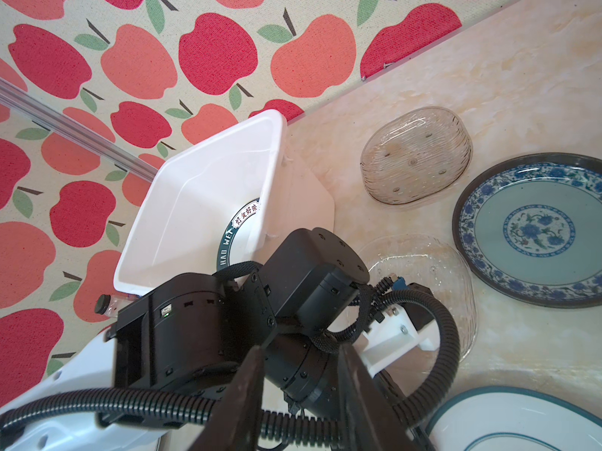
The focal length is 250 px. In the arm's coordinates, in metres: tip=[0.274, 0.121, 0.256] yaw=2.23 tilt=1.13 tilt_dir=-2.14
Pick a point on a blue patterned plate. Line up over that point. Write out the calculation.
Blue patterned plate: pixel (545, 230)
Going straight down, the gripper lands at: (431, 379)
Error right in the picture ≈ 0.137 m
Error up in the picture ≈ 0.120 m
Picture right, in the arm's axes = (cos(yaw), sin(yaw)) = (cos(2.23), sin(2.23)) = (-0.612, 0.790)
Picture up, in the arm's axes = (-sin(yaw), cos(yaw)) = (-0.790, -0.612)
Move = error right × picture right + error up × picture up = 0.137 × (-0.612, 0.790) + 0.120 × (-0.790, -0.612) = (-0.179, 0.035) m
Target = tip + move = (0.274, 0.121) + (-0.179, 0.035) = (0.095, 0.156) m
Distance to move = √((-0.179)² + 0.035²) = 0.182 m
Lined up before moving (within 0.02 m)? 0.182 ≥ 0.02, so no
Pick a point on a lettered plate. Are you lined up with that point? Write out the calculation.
Lettered plate: pixel (242, 222)
Going straight down, the gripper lands at: (431, 379)
Error right in the picture ≈ -0.287 m
Error up in the picture ≈ 0.260 m
Picture right, in the arm's axes = (cos(yaw), sin(yaw)) = (cos(2.23), sin(2.23)) = (-0.612, 0.790)
Picture up, in the arm's axes = (-sin(yaw), cos(yaw)) = (-0.790, -0.612)
Move = error right × picture right + error up × picture up = -0.287 × (-0.612, 0.790) + 0.260 × (-0.790, -0.612) = (-0.030, -0.386) m
Target = tip + move = (0.274, 0.121) + (-0.030, -0.386) = (0.244, -0.265) m
Distance to move = √((-0.030)² + (-0.386)²) = 0.387 m
Lined up (within 0.02 m)? 0.387 ≥ 0.02, so no
